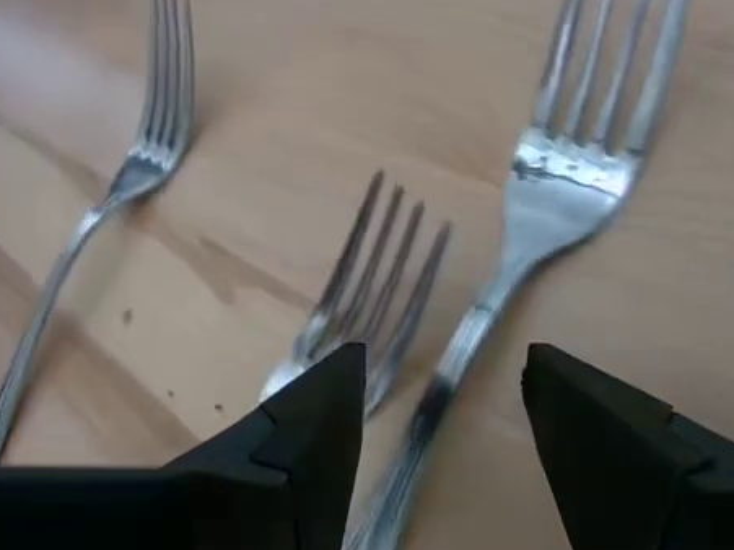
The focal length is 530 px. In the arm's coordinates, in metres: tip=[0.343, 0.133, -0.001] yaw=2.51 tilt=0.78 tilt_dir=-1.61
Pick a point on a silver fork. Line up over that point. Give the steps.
Silver fork: pixel (166, 121)
Going straight down, the gripper lands at: (465, 360)
Error right in the image ≈ -0.109 m
Error up in the image ≈ 0.089 m
Image right, in the arm's axes = (cos(yaw), sin(yaw)) = (cos(2.51), sin(2.51)) = (-0.807, 0.590)
Image up, in the arm's axes = (-sin(yaw), cos(yaw)) = (-0.590, -0.807)
Move = error right × image right + error up × image up = -0.109 × (-0.807, 0.590) + 0.089 × (-0.590, -0.807) = (0.035, -0.136) m
Goal = tip + move = (0.343, 0.133) + (0.035, -0.136) = (0.378, -0.003) m
Distance to move = √(0.035² + (-0.136)²) = 0.140 m
Lined up before the move (within 0.02 m)? 0.140 ≥ 0.02, so no
